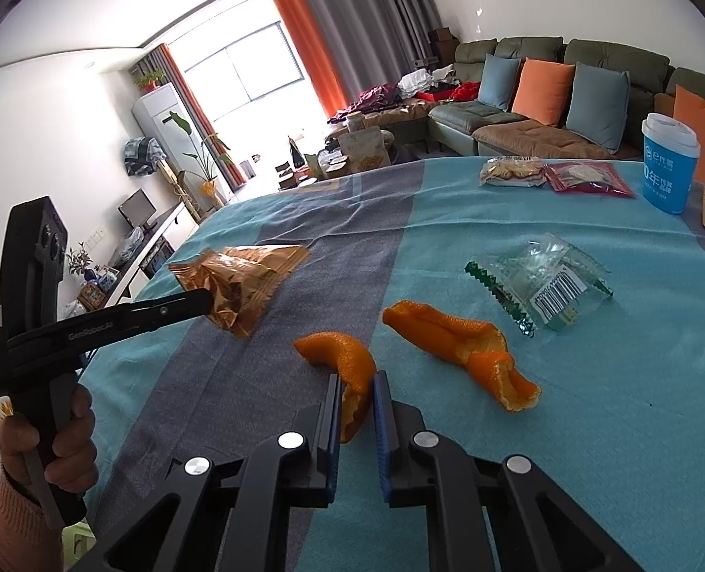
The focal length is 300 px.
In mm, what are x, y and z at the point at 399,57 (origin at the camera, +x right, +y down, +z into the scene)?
(533, -2689, 2770)

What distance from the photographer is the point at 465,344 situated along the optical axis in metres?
0.131

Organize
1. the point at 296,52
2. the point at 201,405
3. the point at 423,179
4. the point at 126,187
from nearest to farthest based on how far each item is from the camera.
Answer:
the point at 201,405 → the point at 423,179 → the point at 126,187 → the point at 296,52

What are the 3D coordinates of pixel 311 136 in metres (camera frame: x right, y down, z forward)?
(-0.542, -2.004, 3.689)

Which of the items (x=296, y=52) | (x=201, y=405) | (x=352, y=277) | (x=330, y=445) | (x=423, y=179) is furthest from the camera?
(x=296, y=52)

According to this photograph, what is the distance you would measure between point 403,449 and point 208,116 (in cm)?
398.5

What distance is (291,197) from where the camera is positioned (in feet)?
1.200

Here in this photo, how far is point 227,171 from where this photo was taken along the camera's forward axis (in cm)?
334.8

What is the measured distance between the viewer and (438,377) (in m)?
0.133

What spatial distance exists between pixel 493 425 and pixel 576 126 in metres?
1.539

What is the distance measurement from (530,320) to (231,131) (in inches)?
169.33

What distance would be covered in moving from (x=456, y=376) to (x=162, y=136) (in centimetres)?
363.1

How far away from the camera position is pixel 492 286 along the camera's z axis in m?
0.135

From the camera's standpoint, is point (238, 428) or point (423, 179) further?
point (423, 179)

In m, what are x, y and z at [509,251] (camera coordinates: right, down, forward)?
(0.100, -0.024, 0.175)

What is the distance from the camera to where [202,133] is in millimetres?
2962

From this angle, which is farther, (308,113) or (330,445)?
(308,113)

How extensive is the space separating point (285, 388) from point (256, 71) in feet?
14.107

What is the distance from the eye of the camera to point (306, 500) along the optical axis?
60mm

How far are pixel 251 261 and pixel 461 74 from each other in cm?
286.2

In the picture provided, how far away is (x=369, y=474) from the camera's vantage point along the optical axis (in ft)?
0.359

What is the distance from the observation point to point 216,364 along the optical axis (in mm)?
191

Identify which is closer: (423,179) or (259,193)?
(423,179)
